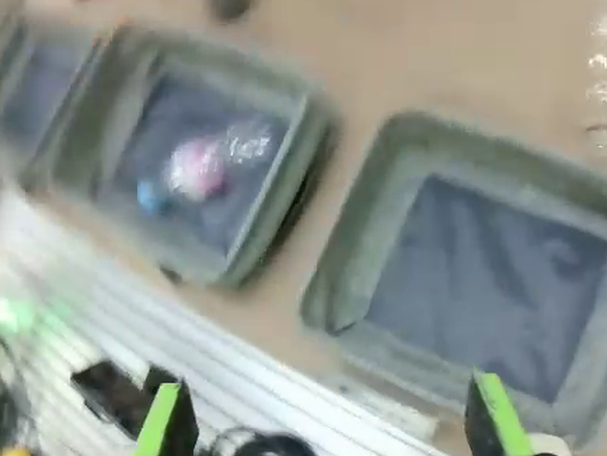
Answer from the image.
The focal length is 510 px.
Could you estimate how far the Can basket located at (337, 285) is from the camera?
about 48.0 cm
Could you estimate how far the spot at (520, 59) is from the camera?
about 49.8 cm
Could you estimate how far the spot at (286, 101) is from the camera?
about 54.4 cm
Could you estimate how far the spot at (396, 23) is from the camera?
about 55.8 cm
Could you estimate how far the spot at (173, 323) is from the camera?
about 72.1 cm
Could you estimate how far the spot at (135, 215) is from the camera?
about 60.7 cm
